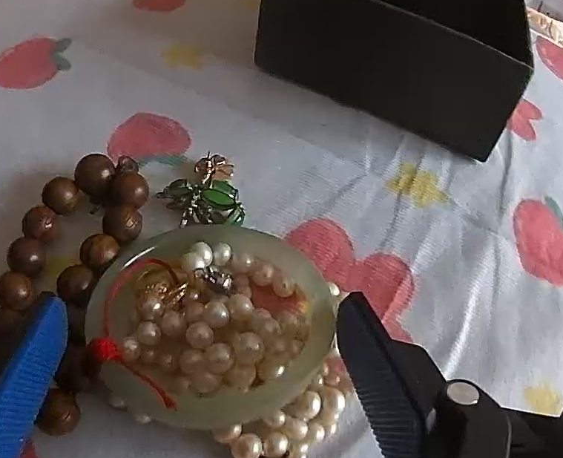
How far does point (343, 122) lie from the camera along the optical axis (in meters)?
0.21

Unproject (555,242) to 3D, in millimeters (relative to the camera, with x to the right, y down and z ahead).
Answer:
(127, 9, 183)

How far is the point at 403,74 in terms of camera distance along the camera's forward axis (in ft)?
0.62

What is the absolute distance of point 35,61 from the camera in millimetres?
205

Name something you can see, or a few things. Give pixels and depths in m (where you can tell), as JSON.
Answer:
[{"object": "green brooch", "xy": [208, 196], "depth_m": 0.157}, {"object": "brown wooden bead bracelet", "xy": [50, 224]}, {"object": "pale green jade bangle", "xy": [123, 374]}, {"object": "pearl necklace", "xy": [205, 329]}, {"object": "open black box", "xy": [390, 55], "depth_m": 0.186}]

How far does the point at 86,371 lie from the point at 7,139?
0.12m

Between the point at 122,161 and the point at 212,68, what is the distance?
8.3cm

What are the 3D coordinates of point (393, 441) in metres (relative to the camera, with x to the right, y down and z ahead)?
(0.024, 0.043, 0.085)

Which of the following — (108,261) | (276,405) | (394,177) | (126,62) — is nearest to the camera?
(276,405)

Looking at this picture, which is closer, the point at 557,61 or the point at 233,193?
the point at 233,193

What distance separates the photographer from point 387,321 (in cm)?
14.9

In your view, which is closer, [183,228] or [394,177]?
[183,228]

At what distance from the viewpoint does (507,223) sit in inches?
7.27

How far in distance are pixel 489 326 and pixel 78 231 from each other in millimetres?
151

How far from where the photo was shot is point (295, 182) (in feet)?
0.59

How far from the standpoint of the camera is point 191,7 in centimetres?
25.8

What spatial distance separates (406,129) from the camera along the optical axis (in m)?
0.21

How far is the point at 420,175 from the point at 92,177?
135mm
